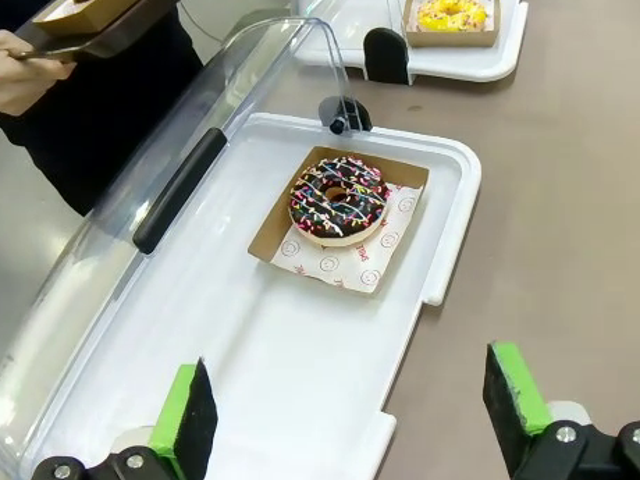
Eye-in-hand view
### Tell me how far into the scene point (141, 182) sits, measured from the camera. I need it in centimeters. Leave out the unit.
34.7

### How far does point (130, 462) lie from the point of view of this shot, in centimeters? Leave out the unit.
9.1

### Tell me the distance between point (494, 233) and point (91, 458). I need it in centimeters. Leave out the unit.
43.8

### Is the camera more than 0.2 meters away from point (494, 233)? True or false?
true

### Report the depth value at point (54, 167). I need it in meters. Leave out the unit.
0.668

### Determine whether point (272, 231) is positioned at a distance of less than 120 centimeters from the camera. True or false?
true

